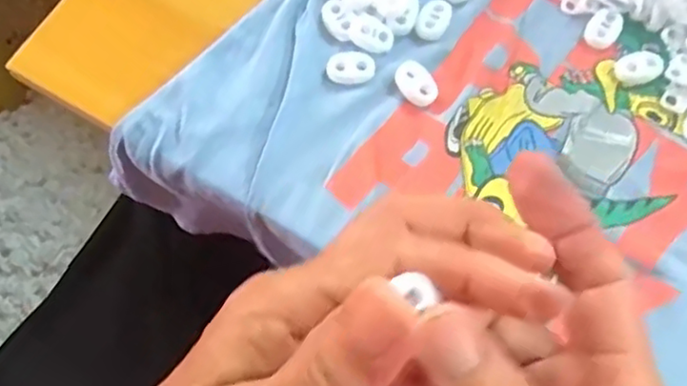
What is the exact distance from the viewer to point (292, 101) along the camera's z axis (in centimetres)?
31.4

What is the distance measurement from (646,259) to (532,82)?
0.319 feet

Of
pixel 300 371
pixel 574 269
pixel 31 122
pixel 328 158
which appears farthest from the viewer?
pixel 31 122

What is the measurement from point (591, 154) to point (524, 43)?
0.212ft

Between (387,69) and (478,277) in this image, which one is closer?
(478,277)

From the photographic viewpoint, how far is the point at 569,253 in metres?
0.20

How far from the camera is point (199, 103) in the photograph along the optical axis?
0.31 meters

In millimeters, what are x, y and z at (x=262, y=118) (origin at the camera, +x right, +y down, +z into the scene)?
(-38, -35, 312)

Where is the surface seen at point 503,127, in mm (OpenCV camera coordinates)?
(75, -31, 318)

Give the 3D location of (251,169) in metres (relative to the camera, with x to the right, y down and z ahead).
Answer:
(-0.042, -0.011, 0.304)

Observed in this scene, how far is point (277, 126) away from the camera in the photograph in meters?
0.31

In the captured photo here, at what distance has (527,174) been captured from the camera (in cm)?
20.8

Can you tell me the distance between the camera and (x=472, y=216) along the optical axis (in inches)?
8.35

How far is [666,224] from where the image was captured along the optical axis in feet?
1.00

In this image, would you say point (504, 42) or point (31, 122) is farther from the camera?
point (31, 122)

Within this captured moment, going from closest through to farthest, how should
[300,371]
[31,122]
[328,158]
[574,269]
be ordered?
1. [300,371]
2. [574,269]
3. [328,158]
4. [31,122]

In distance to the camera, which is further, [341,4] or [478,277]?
[341,4]

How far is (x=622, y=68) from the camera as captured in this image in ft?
1.08

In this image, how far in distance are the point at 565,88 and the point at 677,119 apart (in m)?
0.05

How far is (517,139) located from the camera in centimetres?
31.7

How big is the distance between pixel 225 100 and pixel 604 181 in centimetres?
18.0

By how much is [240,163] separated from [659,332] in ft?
0.64

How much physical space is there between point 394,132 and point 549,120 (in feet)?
0.24
